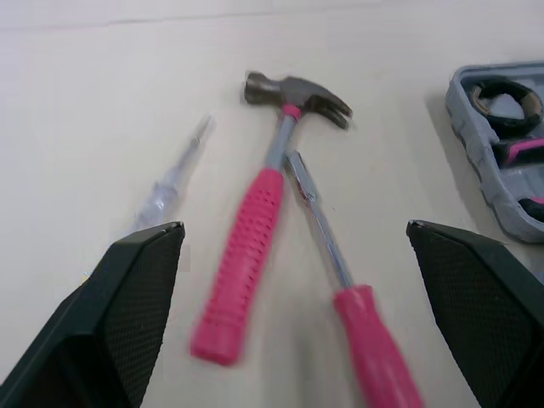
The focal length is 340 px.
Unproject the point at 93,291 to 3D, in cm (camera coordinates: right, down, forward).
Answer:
(-3.3, 1.6, 6.3)

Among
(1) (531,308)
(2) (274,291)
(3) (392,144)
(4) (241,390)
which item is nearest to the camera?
(1) (531,308)

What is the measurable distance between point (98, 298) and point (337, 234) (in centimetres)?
13.6

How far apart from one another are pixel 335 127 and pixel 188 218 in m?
0.110

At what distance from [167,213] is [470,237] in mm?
153

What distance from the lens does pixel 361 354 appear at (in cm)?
13.9

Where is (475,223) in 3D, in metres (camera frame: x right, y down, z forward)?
(0.109, 0.009, 0.177)

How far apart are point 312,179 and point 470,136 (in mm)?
99

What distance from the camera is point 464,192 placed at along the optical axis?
0.617 feet

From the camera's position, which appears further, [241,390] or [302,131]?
[302,131]

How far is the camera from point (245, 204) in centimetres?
18.3

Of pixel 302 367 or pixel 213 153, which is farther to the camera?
pixel 213 153

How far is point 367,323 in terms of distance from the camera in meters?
0.144

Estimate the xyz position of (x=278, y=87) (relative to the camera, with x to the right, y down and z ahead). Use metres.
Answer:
(0.005, -0.078, 0.219)

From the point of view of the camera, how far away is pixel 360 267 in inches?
6.67

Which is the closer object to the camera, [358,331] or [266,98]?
[358,331]

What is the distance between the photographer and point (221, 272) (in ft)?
0.546

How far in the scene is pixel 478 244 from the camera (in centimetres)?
7.3

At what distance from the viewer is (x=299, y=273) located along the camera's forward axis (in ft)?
0.557

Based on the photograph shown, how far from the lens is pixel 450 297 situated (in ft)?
0.265

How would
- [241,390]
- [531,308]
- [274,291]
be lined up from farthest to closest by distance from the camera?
[274,291] → [241,390] → [531,308]

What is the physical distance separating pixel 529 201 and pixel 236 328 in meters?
0.160

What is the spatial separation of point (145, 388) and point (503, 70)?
0.858 ft
